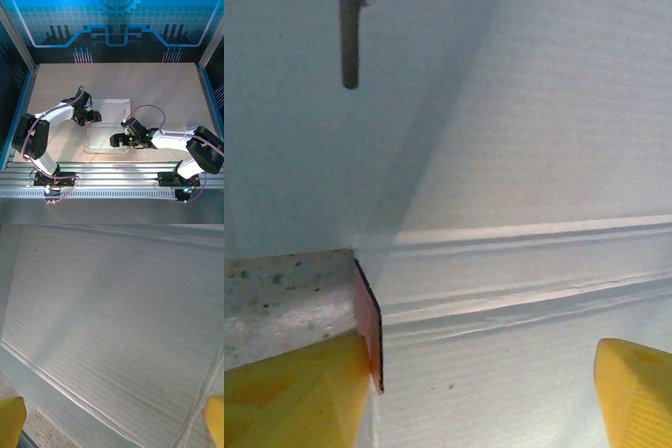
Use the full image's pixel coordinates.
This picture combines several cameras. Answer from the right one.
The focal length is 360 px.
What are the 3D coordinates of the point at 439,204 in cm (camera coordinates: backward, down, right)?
(-11.7, -0.6, -0.2)

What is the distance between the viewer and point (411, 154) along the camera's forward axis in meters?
0.11

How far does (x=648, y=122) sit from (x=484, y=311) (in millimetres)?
96

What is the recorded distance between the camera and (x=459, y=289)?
129mm

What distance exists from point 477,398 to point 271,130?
123mm

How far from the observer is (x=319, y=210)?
10.6cm

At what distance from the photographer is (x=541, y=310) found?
0.14 m

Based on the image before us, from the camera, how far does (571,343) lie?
15.6 cm

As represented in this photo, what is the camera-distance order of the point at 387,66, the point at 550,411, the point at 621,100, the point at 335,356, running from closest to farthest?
the point at 335,356 → the point at 387,66 → the point at 621,100 → the point at 550,411

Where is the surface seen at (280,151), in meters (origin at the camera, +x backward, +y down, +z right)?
(-0.098, -0.019, -0.044)

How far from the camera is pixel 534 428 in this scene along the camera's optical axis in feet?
0.54

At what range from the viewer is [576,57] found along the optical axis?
116mm

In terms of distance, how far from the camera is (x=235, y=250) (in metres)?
0.10

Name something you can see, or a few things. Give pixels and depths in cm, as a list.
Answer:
- creased card (550,140): 12.2 cm

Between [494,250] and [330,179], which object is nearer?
[330,179]

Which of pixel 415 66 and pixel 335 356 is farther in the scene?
pixel 415 66

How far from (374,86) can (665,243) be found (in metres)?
0.14

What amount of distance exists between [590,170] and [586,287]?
0.05 metres
